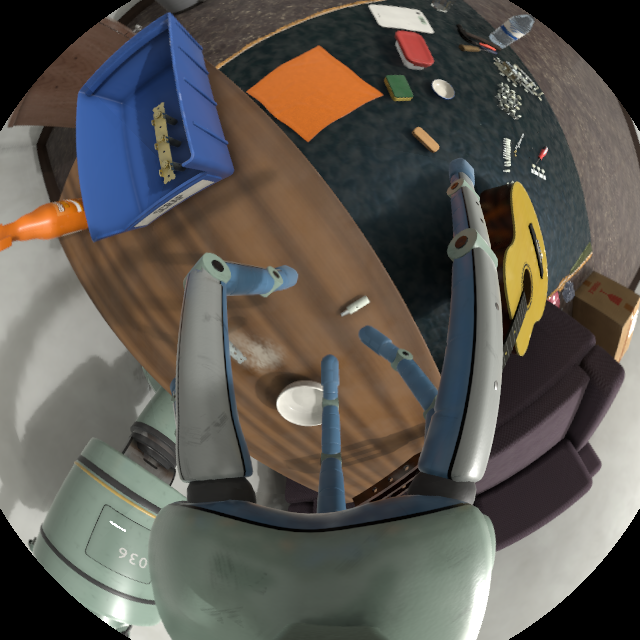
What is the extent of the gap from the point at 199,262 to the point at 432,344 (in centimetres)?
89.7

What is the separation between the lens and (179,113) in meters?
0.144

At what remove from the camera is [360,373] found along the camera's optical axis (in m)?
0.299

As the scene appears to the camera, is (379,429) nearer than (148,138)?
No

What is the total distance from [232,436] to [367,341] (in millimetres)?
139

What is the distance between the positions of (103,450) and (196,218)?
1.491 feet

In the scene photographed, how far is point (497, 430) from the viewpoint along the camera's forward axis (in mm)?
532

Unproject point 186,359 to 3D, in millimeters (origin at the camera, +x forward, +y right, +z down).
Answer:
(46, -32, 9)

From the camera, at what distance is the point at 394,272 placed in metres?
0.692

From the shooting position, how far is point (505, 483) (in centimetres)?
61.1

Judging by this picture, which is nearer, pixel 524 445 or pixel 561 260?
pixel 524 445

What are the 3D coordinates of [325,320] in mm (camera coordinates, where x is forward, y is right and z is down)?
(264, 7, 1)

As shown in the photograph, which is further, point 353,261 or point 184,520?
point 353,261

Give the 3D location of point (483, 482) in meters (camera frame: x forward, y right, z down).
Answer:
(0.590, 0.697, 0.692)

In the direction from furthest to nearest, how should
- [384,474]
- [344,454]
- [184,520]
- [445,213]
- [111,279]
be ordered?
[445,213]
[384,474]
[344,454]
[111,279]
[184,520]

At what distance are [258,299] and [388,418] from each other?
0.283 m

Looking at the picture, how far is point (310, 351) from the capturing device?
28.5 centimetres

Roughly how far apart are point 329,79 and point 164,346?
0.840m

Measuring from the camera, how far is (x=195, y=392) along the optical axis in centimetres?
4.1

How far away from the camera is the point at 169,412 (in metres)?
0.438

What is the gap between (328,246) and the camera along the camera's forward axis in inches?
8.89

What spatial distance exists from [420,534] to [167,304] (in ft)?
1.098

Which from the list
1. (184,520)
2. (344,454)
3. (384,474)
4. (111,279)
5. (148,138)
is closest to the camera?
(184,520)
